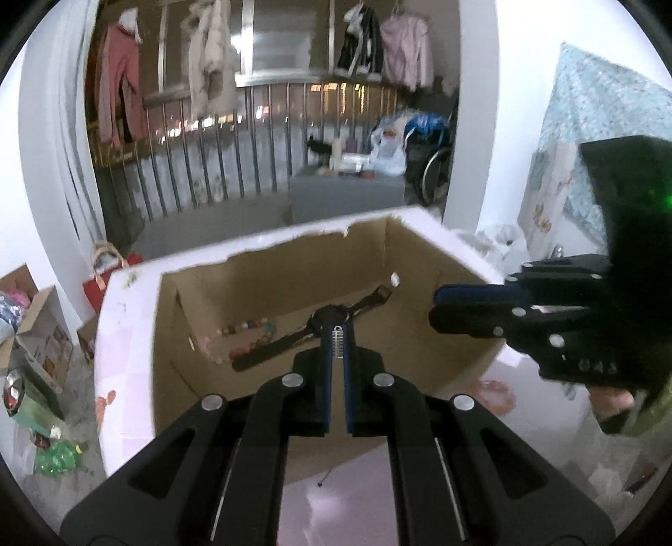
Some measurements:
How far back from the lens is the metal railing seen at (235, 139)? Answer in a sentence.
It's 1.9 metres away.
If I'm looking through this camera, how far away is the surface at (127, 348)? Tell me briefly.
Looks like 0.3 metres.
Say the depth of the surface at (180, 109). Tell me briefly.
Depth: 1.5 metres.
Checking: how far is the surface at (314, 250) from my camera right now? Tell me briefly.
Close to 0.3 metres.
Find the distance between the metal railing seen at (235, 139) and the surface at (258, 206). Tell me briefly.
Close to 0.6 metres.
Is the surface at (234, 420) less than 0.11 metres away from where the picture was taken?
Yes.
